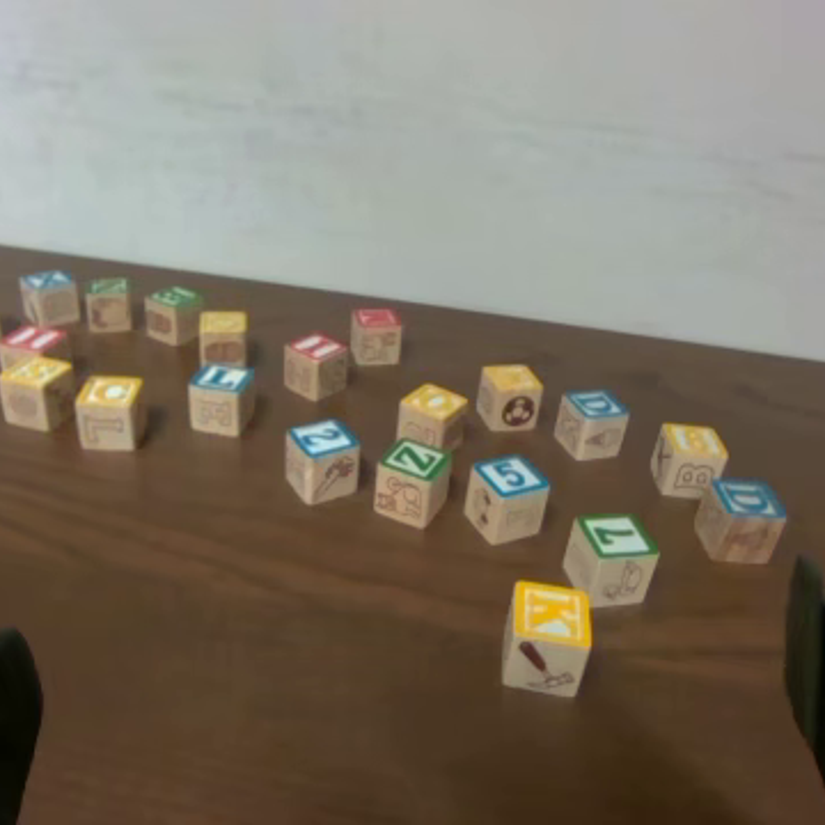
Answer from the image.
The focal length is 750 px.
Input: If the picture were gradually cropped from its left side, which of the yellow block seen at (551, 608) or the plain yellow-faced cube seen at (37, 386) would survive longer?
Output: the yellow block
Input: If the arm swaps the places of the yellow block seen at (551, 608) and the plain yellow-faced cube seen at (37, 386), which way does the yellow block seen at (551, 608) travel in the image, left or right?
Output: left
